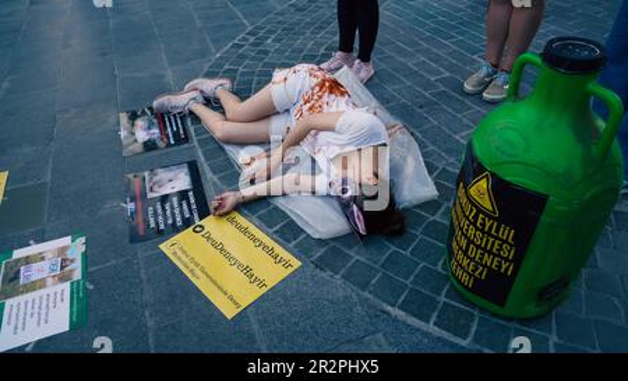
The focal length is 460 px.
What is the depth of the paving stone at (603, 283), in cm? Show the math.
Edges: (585, 279), (627, 288)
Physical span ≈ 21.1 cm
Apparent span = √((627 - 585)² + (288 - 279)²) = 43 px
Depth = focal length × physical span / apparent span = 460 × 21.1 / 43 = 225.7 cm
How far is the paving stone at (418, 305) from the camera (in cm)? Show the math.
Edges: (404, 296), (434, 312)
Physical span ≈ 15.7 cm
Apparent span = √((434 - 404)² + (312 - 296)²) = 34 px
Depth = focal length × physical span / apparent span = 460 × 15.7 / 34 = 212.4 cm
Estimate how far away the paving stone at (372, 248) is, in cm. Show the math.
Edges: (354, 245), (390, 245)
Physical span ≈ 19.2 cm
Apparent span = 390 - 354 = 36 px
Depth = focal length × physical span / apparent span = 460 × 19.2 / 36 = 245.3 cm
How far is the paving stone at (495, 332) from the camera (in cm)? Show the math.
Edges: (476, 329), (508, 342)
Physical span ≈ 15.6 cm
Apparent span = √((508 - 476)² + (342 - 329)²) = 35 px
Depth = focal length × physical span / apparent span = 460 × 15.6 / 35 = 205.0 cm
